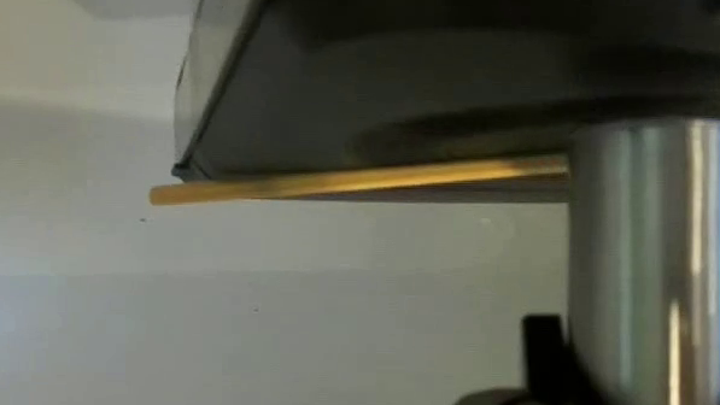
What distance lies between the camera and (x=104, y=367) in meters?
0.509

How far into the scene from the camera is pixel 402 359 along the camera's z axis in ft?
2.149

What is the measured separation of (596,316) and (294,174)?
0.120m

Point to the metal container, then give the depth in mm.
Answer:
(665, 244), 137 mm

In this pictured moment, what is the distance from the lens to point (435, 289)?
0.682 m

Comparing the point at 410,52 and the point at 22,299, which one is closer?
the point at 410,52

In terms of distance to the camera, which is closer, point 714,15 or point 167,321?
point 714,15

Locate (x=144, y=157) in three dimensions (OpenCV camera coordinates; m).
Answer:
(-0.122, -0.025, 0.535)

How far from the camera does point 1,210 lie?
0.483 meters

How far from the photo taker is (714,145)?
0.463 ft

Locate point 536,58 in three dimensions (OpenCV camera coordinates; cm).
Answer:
(2.6, -2.2, 13.2)

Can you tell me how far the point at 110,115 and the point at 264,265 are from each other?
13.2 centimetres

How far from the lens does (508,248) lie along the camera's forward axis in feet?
2.428

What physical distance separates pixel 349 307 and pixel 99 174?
7.66 inches

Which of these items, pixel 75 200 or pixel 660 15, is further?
pixel 75 200

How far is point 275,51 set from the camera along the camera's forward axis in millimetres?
136

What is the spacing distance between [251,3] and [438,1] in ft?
0.095

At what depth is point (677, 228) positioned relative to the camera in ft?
0.451
